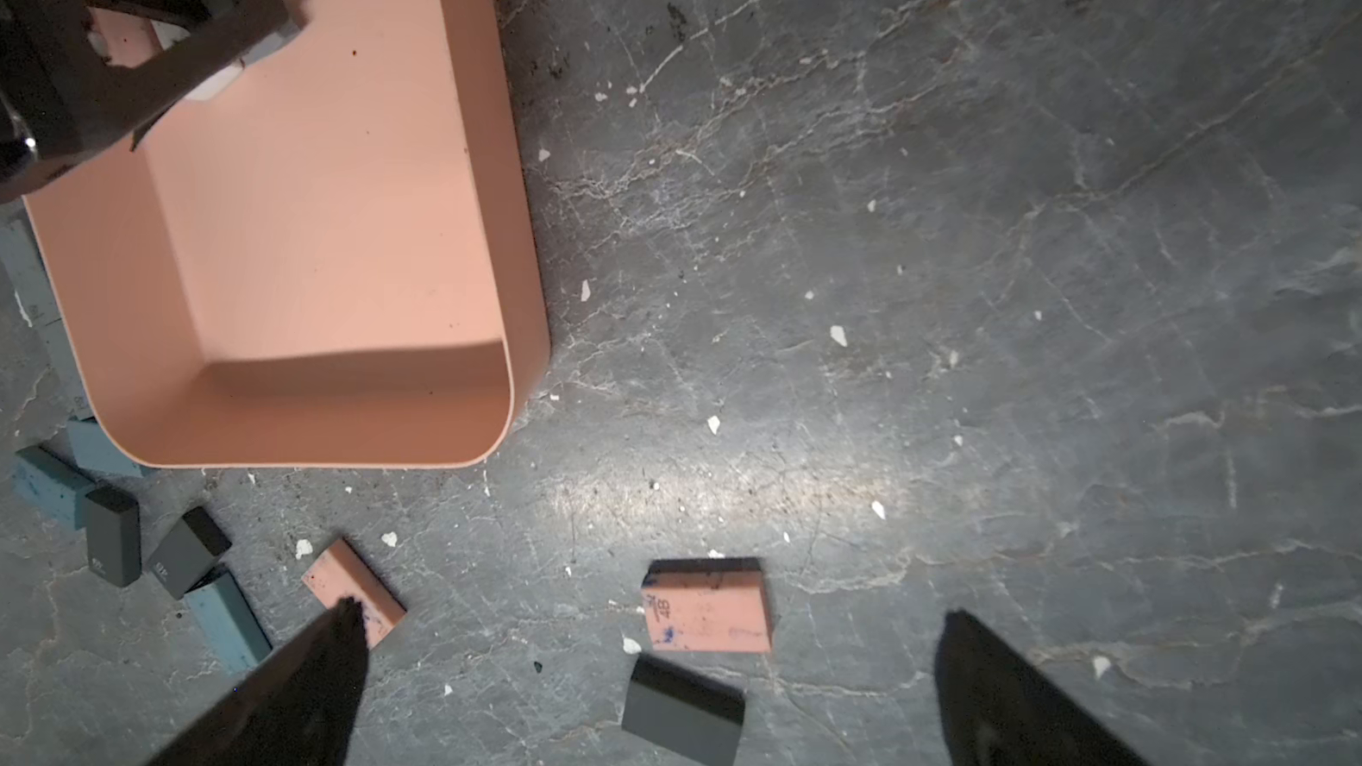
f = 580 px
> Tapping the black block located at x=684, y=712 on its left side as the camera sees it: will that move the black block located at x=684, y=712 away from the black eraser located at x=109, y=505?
yes
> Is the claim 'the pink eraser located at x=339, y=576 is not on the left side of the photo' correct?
no
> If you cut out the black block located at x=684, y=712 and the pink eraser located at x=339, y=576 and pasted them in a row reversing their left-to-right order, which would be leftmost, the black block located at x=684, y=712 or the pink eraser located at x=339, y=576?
the black block
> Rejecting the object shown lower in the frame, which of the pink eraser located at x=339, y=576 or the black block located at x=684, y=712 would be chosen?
the pink eraser
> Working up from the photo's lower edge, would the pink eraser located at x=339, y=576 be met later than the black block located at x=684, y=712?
yes
